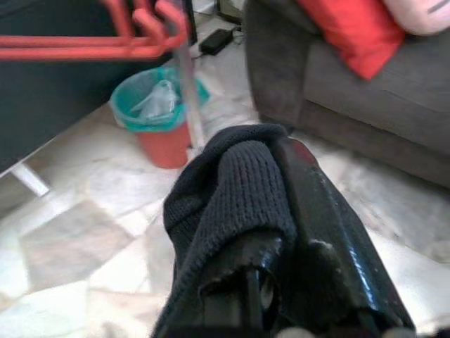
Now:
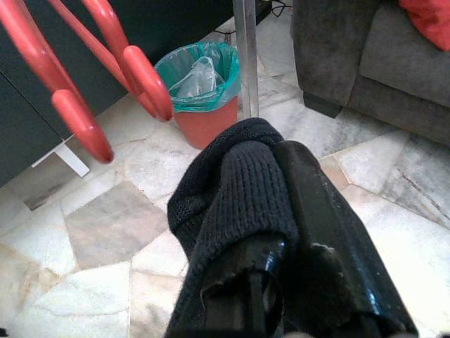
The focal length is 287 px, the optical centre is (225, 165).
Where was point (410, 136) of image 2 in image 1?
[352, 153]
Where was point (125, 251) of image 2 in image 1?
[83, 270]
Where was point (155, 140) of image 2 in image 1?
[117, 159]
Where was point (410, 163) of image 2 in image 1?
[354, 178]
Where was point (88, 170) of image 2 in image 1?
[47, 190]
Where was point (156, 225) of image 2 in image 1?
[116, 243]
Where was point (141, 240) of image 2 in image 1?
[100, 258]
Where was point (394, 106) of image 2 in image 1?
[335, 127]
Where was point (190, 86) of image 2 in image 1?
[151, 108]
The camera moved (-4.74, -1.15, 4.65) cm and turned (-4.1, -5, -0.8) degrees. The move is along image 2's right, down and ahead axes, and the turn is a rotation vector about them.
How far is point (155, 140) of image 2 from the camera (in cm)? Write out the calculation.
Match in image 1: (117, 159)
Lens distortion: small
With the camera's turn undone = (117, 159) rotated by (4.1, 5, 0.8) degrees = (145, 138)
Disparity in x = 145 - 155 = -10 px
Pixels from centre = 145 - 225 = -80 px
Depth = (focal length * move right - pixels from centre * move ahead) / disparity = (287 * (-4.74) - (-80) * 4.65) / (-10) = (-1360.38 - (-372)) / (-10) = -988.38 / (-10) = 98.8 cm
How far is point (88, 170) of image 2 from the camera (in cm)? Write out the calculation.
Match in image 1: (47, 190)
Lens distortion: small
With the camera's turn undone = (47, 190) rotated by (4.1, 5, 0.8) degrees = (80, 166)
Disparity in x = 80 - 88 = -8 px, too small to triangulate
Depth ≈ 96.3 cm
